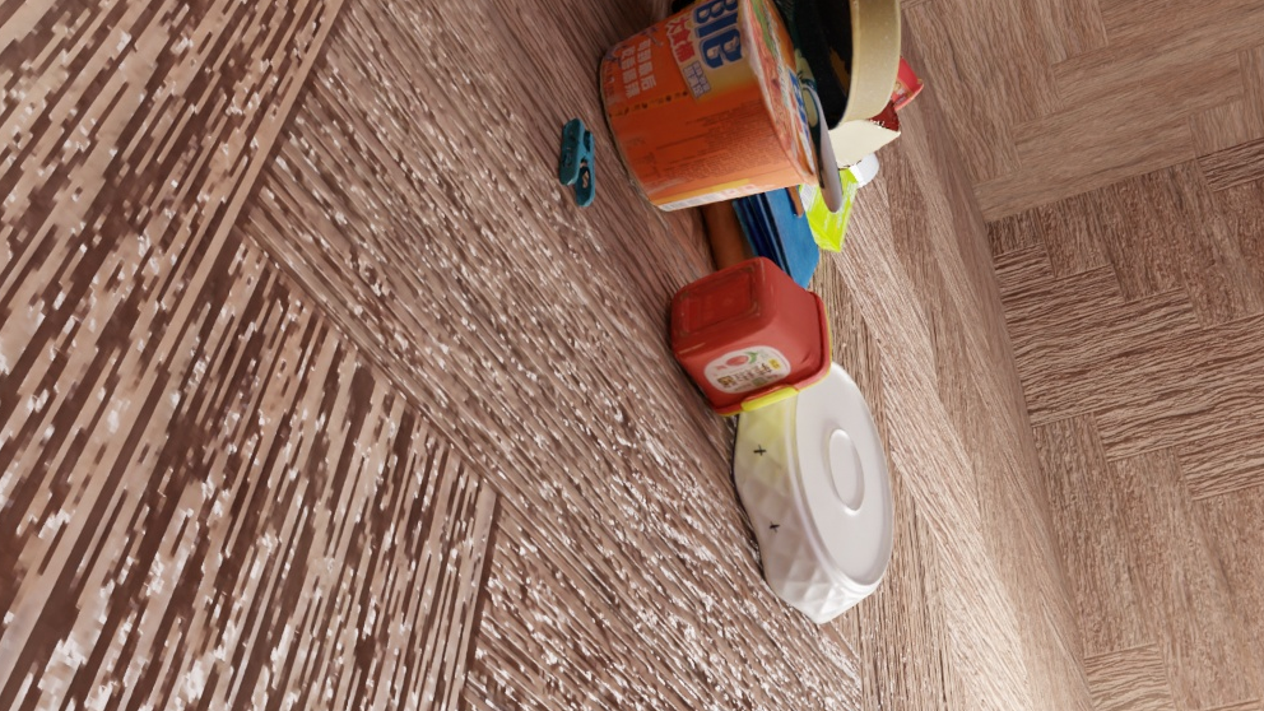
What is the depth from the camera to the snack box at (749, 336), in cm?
76.7
